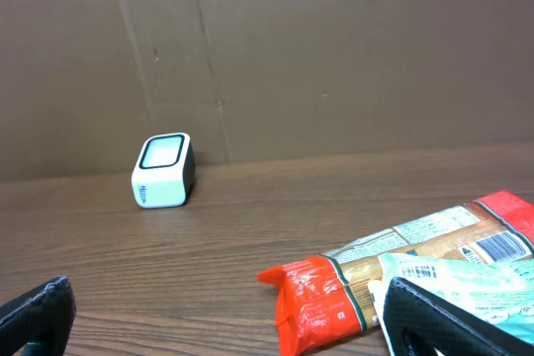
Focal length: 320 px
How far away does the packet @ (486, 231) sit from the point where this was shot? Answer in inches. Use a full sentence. In this image, the depth of the packet @ (486, 231) is roughly 12 inches.
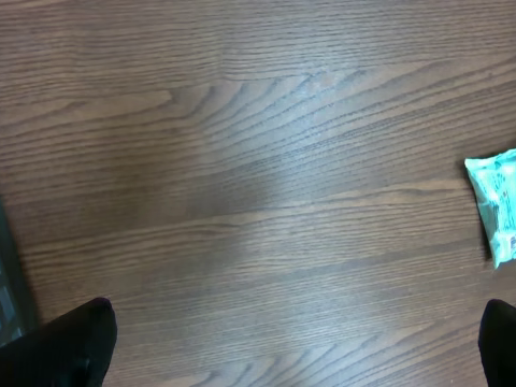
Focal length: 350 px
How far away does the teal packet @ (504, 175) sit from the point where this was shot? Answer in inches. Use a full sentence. In this image, the depth of the teal packet is roughly 15 inches.
